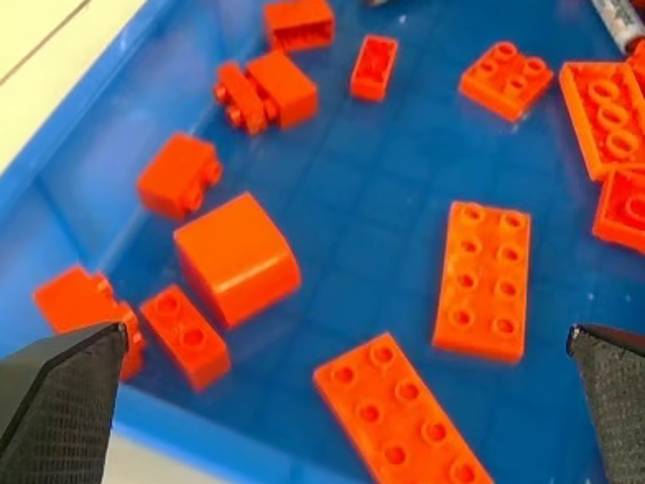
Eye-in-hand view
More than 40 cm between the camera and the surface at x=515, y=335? no
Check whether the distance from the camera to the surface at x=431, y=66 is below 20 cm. no
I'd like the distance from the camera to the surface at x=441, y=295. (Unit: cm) It's about 23.1 cm away.
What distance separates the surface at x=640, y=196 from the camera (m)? Its depth is about 0.256 m.
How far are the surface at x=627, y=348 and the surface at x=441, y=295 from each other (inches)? The distance is about 5.6 in.
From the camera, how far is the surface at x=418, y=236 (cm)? Close to 25.8 cm.
